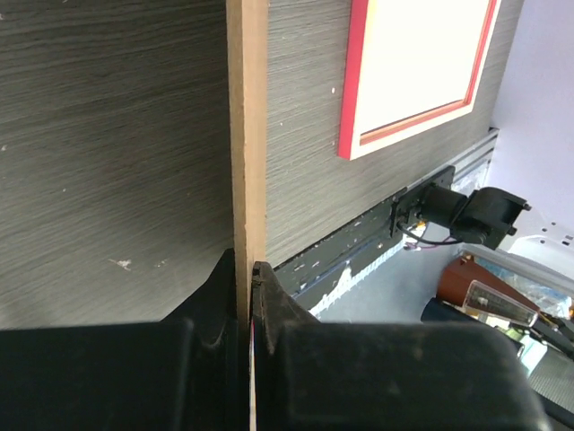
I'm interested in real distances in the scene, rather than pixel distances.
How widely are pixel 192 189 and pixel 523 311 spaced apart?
0.857 m

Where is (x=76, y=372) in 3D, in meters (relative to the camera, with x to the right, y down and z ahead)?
(-0.017, 0.013, 0.030)

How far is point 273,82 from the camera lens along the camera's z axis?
358mm

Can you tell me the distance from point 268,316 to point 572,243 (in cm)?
61.8

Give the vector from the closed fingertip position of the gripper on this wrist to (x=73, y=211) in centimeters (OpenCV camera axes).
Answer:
(-13.9, -2.2, 11.8)

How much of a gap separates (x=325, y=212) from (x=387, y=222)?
178 millimetres

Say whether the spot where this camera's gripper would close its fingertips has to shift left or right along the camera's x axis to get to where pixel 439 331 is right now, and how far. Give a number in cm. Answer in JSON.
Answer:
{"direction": "right", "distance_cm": 2.8}

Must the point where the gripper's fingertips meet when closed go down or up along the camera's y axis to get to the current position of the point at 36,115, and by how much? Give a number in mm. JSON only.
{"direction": "up", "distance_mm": 81}

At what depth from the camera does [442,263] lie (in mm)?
937

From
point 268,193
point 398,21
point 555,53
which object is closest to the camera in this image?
point 268,193

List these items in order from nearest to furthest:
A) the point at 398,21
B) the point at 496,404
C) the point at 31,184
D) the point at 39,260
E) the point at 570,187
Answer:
the point at 496,404 < the point at 31,184 < the point at 39,260 < the point at 398,21 < the point at 570,187

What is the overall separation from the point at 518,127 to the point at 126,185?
0.839 metres

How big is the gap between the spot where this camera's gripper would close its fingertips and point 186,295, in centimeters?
25.3

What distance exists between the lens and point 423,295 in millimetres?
927

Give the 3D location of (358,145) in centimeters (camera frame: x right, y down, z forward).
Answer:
(8.4, -8.3, 46.9)

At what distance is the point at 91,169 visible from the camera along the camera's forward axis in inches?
10.43

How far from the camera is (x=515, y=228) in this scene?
23.02 inches

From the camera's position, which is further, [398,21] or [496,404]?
[398,21]

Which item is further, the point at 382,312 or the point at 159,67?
the point at 382,312

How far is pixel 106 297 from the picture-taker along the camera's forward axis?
312 millimetres

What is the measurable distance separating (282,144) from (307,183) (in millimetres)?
71

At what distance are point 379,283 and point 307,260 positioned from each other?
248mm

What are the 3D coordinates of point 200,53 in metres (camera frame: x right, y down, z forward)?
(-0.067, -0.125, 0.294)

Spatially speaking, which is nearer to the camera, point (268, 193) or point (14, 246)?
point (14, 246)

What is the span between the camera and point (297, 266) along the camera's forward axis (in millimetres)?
502

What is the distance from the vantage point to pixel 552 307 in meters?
0.947

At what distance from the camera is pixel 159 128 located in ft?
0.959
